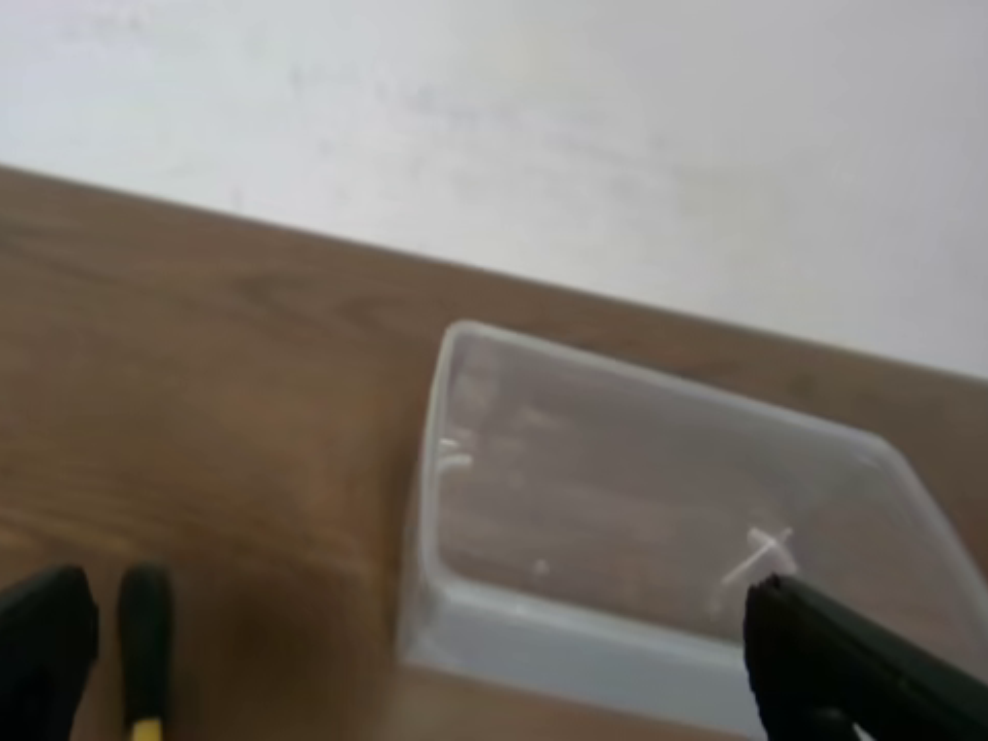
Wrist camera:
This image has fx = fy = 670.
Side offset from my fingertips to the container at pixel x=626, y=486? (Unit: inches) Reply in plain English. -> Roughly 5.8 inches right for the container.
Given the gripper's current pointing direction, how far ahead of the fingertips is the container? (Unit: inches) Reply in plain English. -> Looks like 12.8 inches.
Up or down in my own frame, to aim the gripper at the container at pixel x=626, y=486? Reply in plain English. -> Move the gripper down.
